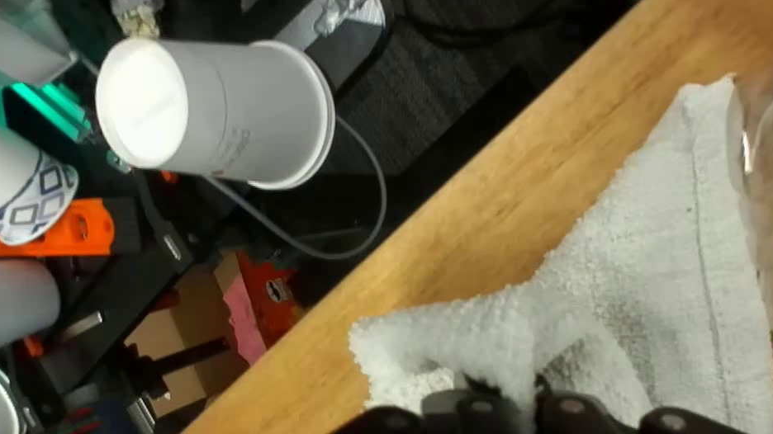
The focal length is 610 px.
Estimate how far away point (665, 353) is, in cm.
17.8
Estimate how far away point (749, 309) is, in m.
0.178
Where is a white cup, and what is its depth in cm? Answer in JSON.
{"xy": [215, 98], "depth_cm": 29.5}
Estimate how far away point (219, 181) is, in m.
0.416
